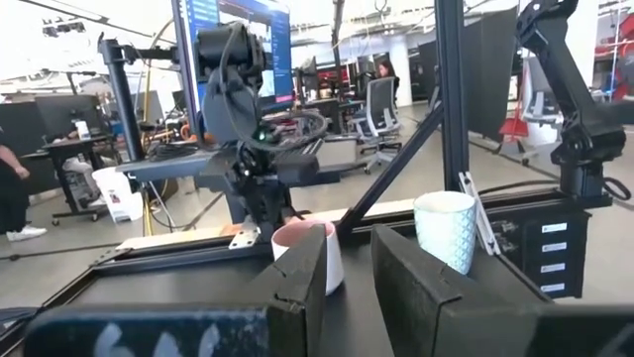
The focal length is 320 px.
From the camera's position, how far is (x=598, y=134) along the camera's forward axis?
1.758 feet

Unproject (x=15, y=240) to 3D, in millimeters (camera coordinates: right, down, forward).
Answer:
(-3503, 680, 3653)

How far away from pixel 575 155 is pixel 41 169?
5.069m

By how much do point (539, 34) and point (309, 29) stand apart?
170.96 inches

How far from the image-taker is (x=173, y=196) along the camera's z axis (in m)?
4.296

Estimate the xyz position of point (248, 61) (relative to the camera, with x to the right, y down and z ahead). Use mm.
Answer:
(-92, -153, 409)

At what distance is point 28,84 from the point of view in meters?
4.186

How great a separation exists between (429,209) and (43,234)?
188.90 inches

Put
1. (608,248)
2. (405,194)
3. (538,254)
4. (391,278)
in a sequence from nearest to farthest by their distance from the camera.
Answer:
1. (391,278)
2. (538,254)
3. (608,248)
4. (405,194)

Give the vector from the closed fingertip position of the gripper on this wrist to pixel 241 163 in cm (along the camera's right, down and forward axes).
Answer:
(-11.4, -4.3, 31.5)

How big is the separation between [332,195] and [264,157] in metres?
2.649

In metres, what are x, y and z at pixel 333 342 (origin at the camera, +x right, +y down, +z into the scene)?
(0.016, 0.188, 0.374)

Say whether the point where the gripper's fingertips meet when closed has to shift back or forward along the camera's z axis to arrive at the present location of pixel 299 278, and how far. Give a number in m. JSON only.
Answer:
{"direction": "back", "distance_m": 0.041}

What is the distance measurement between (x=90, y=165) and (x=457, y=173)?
451.3cm

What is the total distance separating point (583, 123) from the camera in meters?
0.544

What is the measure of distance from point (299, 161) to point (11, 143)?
4.505 metres

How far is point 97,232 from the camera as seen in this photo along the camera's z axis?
3.620 meters

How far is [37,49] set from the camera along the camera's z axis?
13.292 ft

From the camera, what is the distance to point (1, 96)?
3.922 meters

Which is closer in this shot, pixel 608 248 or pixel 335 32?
pixel 608 248

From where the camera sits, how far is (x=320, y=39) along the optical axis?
448.2 cm

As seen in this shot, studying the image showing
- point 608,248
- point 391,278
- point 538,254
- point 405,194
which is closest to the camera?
point 391,278

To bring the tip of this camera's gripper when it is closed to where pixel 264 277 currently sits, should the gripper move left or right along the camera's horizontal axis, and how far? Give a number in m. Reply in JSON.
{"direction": "left", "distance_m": 0.022}

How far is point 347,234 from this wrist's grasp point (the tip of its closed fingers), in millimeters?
507

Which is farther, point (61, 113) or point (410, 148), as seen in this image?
point (61, 113)

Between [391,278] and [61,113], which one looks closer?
[391,278]

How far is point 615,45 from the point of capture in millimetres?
4223
